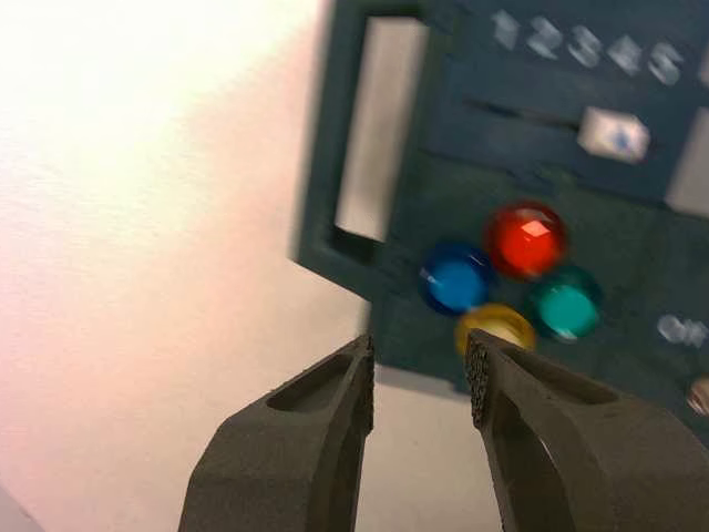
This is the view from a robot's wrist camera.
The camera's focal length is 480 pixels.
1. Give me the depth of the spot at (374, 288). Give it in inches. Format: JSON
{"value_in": 9.0}
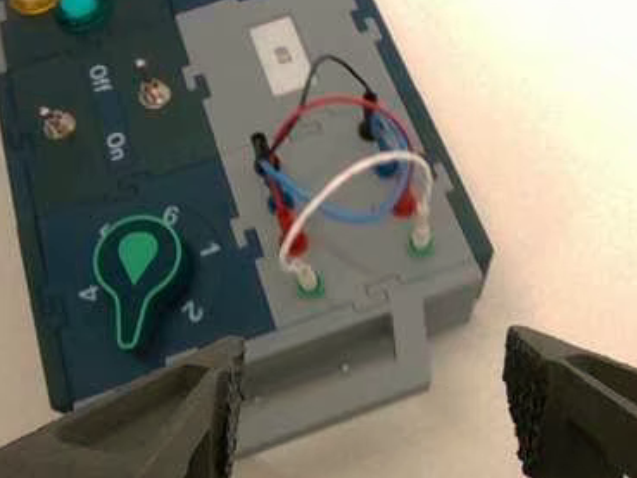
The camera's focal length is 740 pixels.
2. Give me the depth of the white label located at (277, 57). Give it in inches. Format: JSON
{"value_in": 16.0}
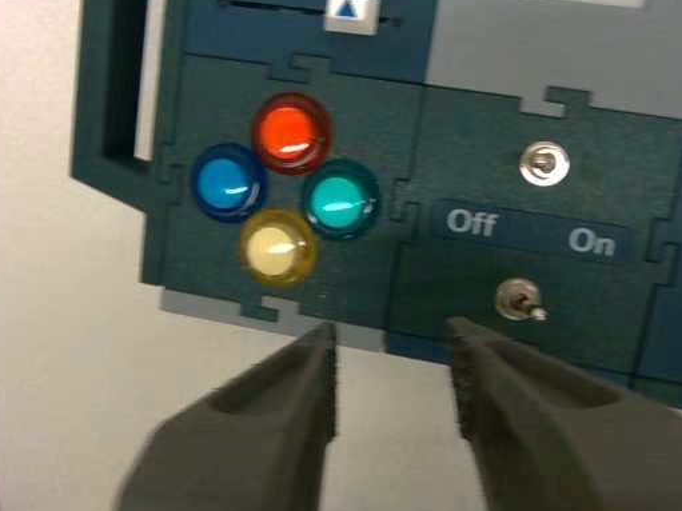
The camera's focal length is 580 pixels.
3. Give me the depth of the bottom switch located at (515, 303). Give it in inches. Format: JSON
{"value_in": 9.1}
